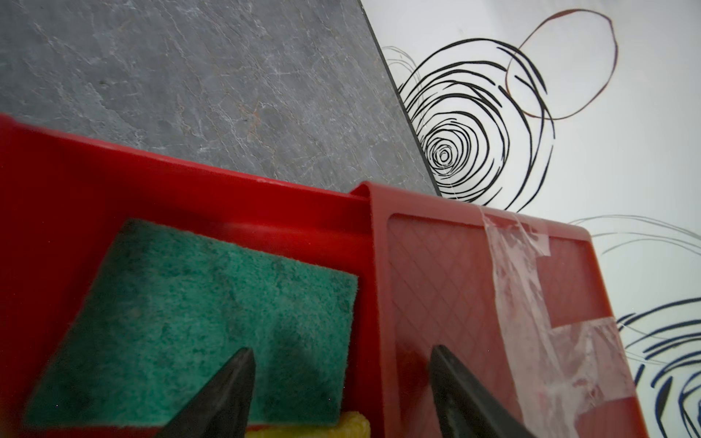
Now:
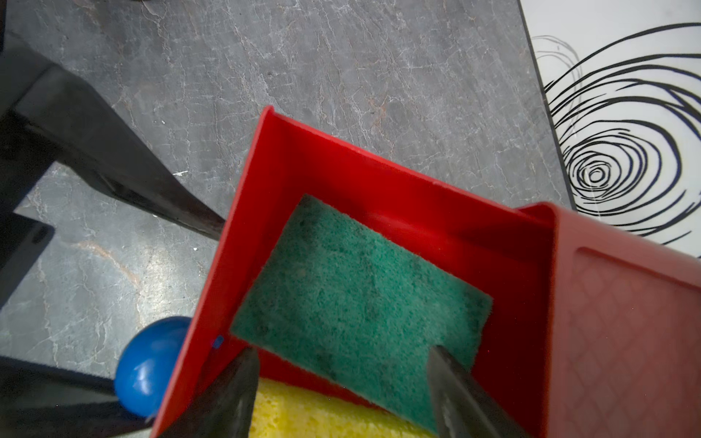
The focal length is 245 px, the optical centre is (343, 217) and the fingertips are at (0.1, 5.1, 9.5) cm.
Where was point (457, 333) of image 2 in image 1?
[330, 319]
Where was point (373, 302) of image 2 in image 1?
[236, 318]
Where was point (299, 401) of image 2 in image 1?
out of view
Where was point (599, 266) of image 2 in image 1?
[413, 226]
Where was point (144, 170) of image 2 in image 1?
out of view
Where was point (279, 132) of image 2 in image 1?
[33, 147]
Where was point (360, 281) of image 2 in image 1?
[216, 300]
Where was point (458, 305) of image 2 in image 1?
[327, 292]
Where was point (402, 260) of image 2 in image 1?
[263, 265]
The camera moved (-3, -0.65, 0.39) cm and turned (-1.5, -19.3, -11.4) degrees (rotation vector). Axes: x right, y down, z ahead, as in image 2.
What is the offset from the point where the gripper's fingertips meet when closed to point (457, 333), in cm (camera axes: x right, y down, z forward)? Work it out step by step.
In image 1: (330, 319)
Lens distortion: small
With the camera's turn undone = (330, 319) rotated by (1.5, 19.3, 11.4) degrees = (393, 318)
Disparity in x = 393 − 457 = -64 px
Pixels from centre = 393 − 343 = 50 px
Depth = (focal length × move right − pixels from centre × move ahead) ÷ disparity = (245 × (-3) − 50 × 0.39) ÷ (-64) = (-735 − 19.5) ÷ (-64) = -754.5 ÷ (-64) = 11.8 cm
Right of the camera ≈ 5.5 cm
Down from the camera ≈ 5.2 cm
Offset = (right, down, depth) − fingertips = (5.5, 5.2, 11.8) − (0.1, 5.1, 9.5) = (5.4, 0.1, 2.3) cm
Is that point where the fingertips would close? no
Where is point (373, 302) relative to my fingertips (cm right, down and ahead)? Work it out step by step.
In image 1: (236, 318)
Lens distortion: small
With the camera's turn undone = (236, 318) rotated by (1.5, 19.3, 11.4) degrees = (310, 289)
Disparity in x = 310 − 373 = -63 px
Pixels from centre = 310 − 343 = -33 px
Depth = (focal length × move right − pixels from centre × move ahead) ÷ disparity = (245 × (-3) − (-33) × 0.39) ÷ (-63) = (-735 − (-12.87)) ÷ (-63) = -722.13 ÷ (-63) = 11.5 cm
Right of the camera ≈ 1.4 cm
Down from the camera ≈ 3.7 cm
Offset = (right, down, depth) − fingertips = (1.4, 3.7, 11.5) − (0.1, 5.1, 9.5) = (1.3, -1.4, 2.0) cm
Is that point where the fingertips would close? no
